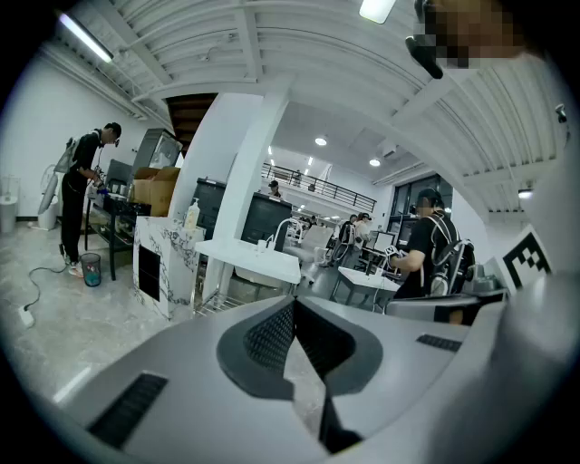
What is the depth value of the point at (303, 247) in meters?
2.19 metres
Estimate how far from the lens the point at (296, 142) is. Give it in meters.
5.58 metres
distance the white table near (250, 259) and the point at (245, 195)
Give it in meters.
0.66 metres
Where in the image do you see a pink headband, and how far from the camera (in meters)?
I'd need a view that shows the pink headband, and this one doesn't.
